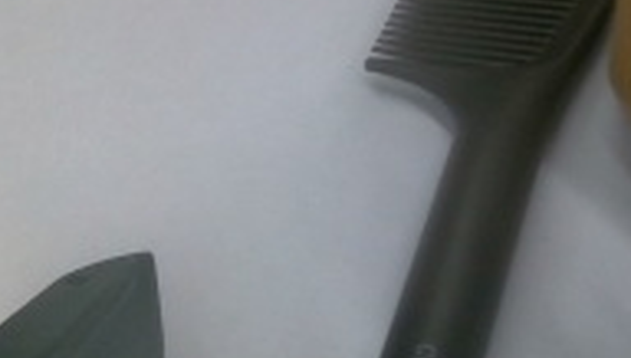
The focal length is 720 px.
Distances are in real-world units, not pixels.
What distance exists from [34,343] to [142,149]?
10.9cm

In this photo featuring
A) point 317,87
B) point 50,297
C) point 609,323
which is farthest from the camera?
point 317,87

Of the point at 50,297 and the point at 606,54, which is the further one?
the point at 606,54

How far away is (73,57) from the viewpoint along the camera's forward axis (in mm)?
198

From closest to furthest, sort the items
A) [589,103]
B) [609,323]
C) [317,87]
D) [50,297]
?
[50,297] < [609,323] < [589,103] < [317,87]

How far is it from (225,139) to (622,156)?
0.090 metres

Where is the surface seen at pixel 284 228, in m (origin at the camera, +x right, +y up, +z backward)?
(-0.006, -0.011, -0.159)

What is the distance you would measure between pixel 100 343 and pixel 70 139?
0.116 meters

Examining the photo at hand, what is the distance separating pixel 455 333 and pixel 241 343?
0.160ft

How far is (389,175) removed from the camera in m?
0.158

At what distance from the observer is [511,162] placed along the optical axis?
0.138 metres

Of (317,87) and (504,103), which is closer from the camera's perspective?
(504,103)

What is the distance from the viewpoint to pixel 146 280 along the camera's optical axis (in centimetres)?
9.3

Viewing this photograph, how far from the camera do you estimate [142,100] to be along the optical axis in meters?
0.185

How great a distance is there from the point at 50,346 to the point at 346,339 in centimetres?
8.0

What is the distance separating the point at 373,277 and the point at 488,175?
3.3 centimetres

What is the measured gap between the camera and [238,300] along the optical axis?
0.155 meters

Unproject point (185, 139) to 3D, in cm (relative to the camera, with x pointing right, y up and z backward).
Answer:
(-3.0, 0.9, -17.7)

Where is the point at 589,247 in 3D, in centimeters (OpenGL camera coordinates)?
(5.6, -1.4, -13.8)

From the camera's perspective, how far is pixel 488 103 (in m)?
0.147

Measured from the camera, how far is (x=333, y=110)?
0.555ft

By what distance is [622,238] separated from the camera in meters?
0.137
